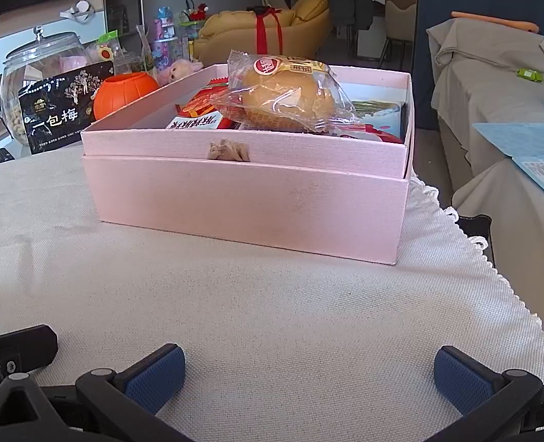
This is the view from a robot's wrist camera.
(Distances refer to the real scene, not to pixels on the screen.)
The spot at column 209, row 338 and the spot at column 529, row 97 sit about 1.161 meters from each other.
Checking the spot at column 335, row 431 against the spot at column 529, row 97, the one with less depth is the spot at column 335, row 431.
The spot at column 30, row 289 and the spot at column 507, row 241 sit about 0.633 meters from each other.
